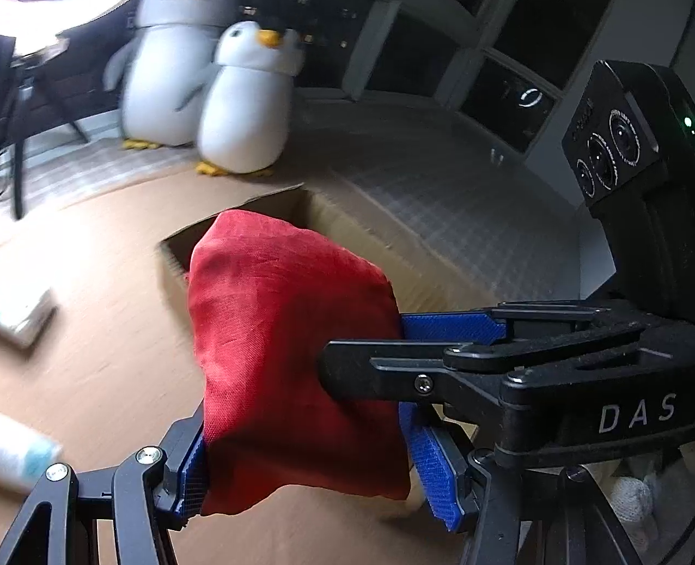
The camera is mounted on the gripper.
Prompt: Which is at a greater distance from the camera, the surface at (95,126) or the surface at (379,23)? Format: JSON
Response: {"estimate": "surface at (379,23)"}

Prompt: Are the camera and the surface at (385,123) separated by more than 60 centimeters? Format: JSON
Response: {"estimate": true}

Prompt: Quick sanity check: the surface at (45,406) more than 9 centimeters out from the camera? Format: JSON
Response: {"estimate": true}

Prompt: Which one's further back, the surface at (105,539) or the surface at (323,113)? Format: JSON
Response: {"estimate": "surface at (323,113)"}

